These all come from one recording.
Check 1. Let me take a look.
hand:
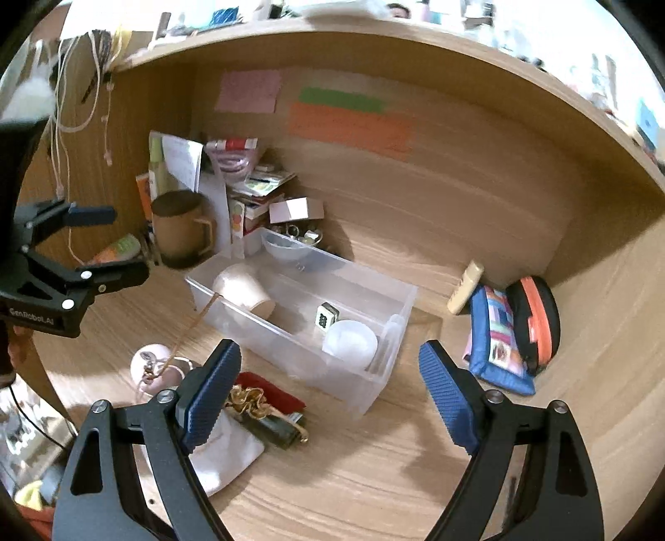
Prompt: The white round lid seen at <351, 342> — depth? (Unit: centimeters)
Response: Approx. 29.4 centimeters.

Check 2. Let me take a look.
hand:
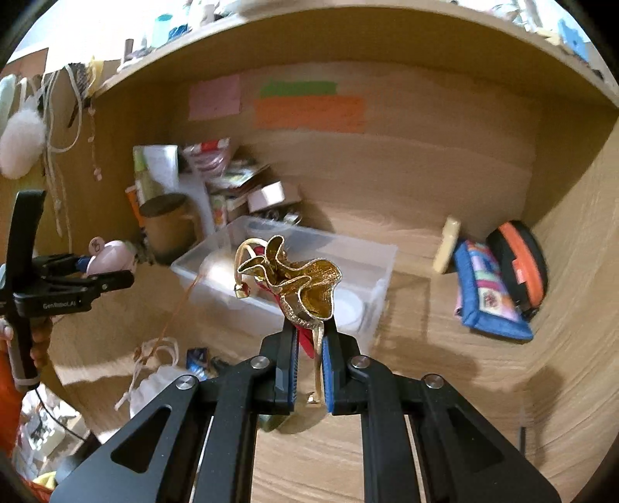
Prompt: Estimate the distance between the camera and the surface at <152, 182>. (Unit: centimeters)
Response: Approx. 36.3 centimeters.

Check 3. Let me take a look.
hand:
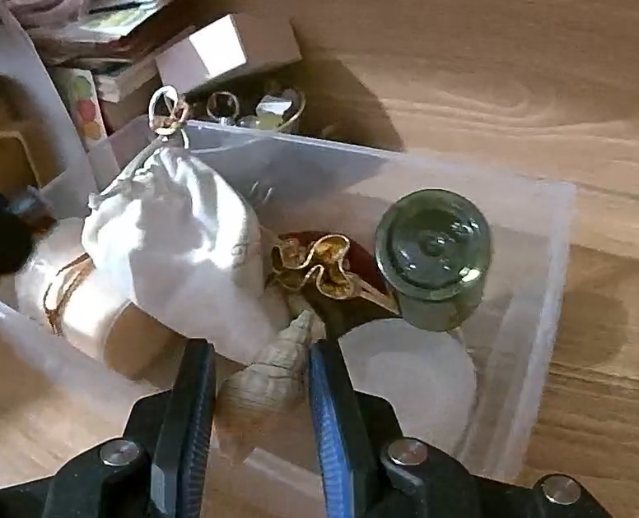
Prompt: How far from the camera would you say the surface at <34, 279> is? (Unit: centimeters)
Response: Approx. 21.3 centimeters.

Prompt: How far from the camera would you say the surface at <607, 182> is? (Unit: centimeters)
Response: Approx. 30.9 centimeters.

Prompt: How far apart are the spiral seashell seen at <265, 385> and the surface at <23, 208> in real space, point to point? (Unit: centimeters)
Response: Approx. 9.0 centimeters.

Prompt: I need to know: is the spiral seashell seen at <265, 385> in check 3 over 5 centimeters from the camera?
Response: Yes.

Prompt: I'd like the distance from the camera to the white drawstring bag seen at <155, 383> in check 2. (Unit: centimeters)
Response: Approx. 16.4 centimeters.

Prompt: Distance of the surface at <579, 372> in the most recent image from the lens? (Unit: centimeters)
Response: Approx. 21.8 centimeters.

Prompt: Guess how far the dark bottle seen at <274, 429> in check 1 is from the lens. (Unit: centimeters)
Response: Approx. 19.2 centimeters.

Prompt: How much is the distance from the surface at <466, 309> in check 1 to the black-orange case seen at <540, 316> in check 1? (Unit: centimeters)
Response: Approx. 17.6 centimeters.

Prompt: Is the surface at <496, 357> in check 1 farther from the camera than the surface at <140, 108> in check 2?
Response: No.

